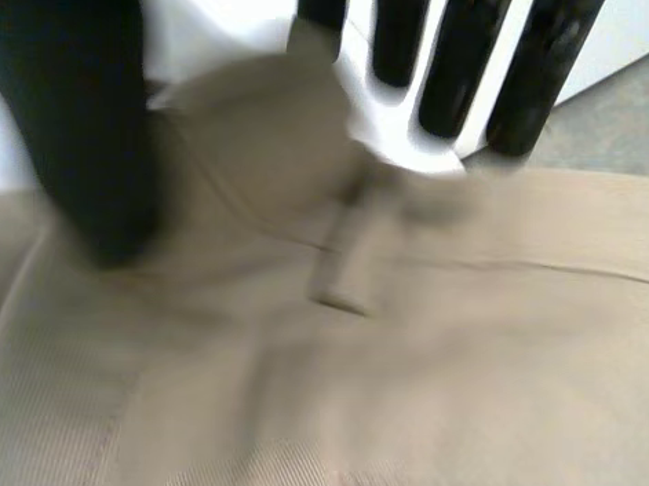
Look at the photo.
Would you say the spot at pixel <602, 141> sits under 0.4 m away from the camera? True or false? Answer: false
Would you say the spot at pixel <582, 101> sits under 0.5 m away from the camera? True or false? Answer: false
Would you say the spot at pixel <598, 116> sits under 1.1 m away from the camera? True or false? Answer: true
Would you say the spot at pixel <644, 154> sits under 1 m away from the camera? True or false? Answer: true
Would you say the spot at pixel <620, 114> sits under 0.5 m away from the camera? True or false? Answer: false
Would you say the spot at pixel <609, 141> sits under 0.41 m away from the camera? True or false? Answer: false
